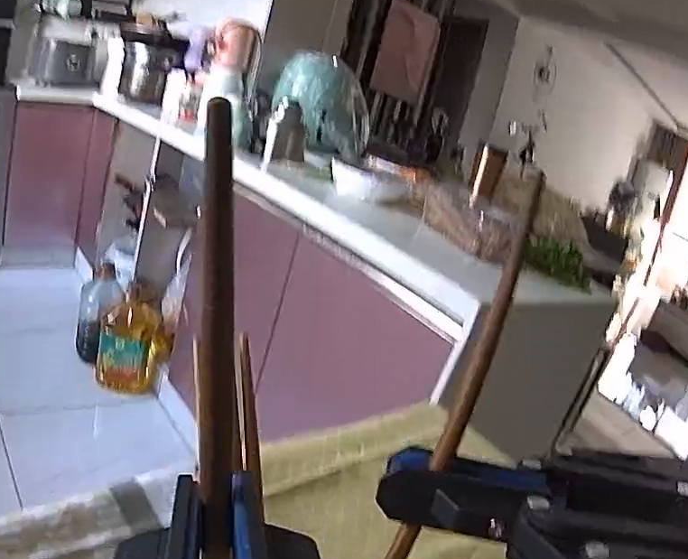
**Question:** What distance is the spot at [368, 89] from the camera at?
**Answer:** 12 feet

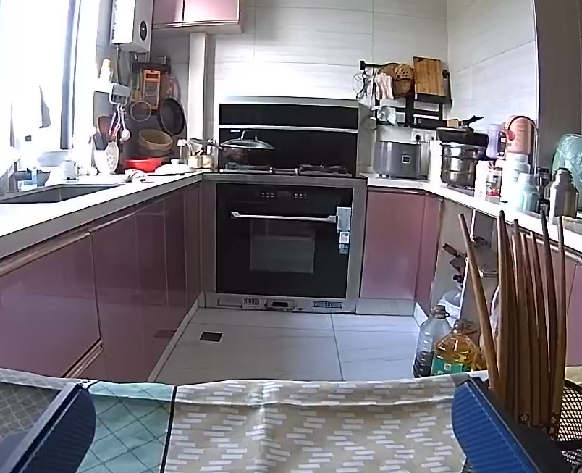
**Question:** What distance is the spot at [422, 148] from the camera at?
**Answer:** 9 feet

